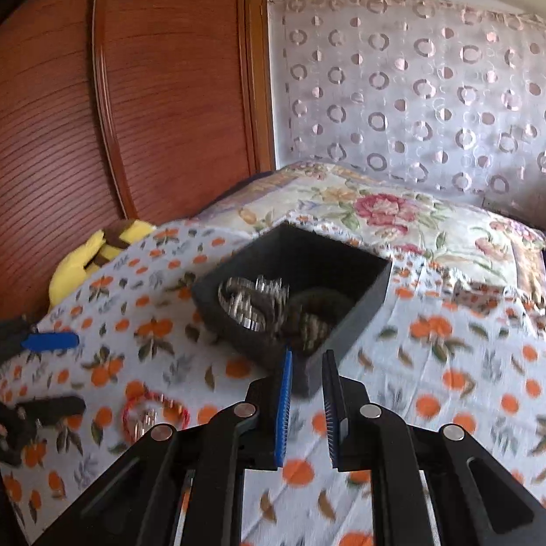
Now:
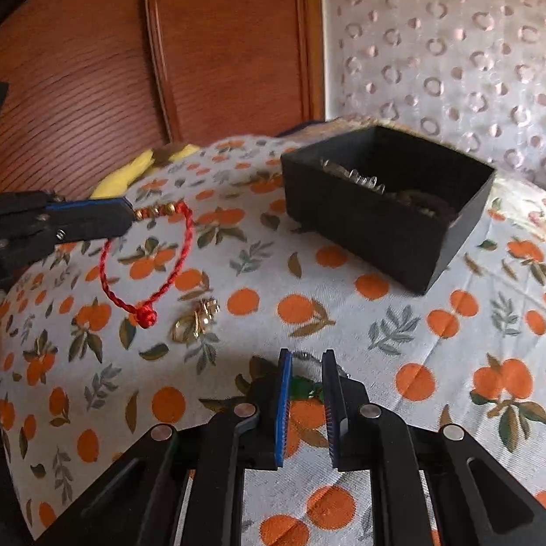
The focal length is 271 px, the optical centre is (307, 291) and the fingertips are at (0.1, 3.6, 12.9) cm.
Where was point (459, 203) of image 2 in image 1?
[351, 303]
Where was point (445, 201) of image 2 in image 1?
[344, 297]
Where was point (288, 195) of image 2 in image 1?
[200, 315]
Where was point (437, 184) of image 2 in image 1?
[340, 277]
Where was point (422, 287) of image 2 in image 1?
[306, 395]
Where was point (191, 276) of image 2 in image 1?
[136, 388]
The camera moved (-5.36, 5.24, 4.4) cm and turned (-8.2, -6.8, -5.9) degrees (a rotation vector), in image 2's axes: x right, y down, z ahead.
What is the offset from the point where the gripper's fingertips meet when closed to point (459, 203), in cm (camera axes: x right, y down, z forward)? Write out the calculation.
In image 1: (351, 303)
Lens distortion: too large to triangulate
Depth by eye ≈ 20.3 cm
Right of the camera ≈ 13.5 cm
Down from the camera ≈ -7.8 cm
Offset = (right, down, depth) − fingertips = (13.5, -7.8, 20.3) − (0.1, 3.6, 12.9) = (13.4, -11.4, 7.4) cm
Would the fingertips close on that exact spot? no
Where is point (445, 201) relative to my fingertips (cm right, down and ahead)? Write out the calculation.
In image 1: (344, 297)
Lens distortion: too large to triangulate
Depth by eye ≈ 21.3 cm
Right of the camera ≈ 12.5 cm
Down from the camera ≈ -8.2 cm
Offset = (right, down, depth) − fingertips = (12.5, -8.2, 21.3) − (0.1, 3.6, 12.9) = (12.4, -11.8, 8.4) cm
Would the fingertips close on that exact spot? no
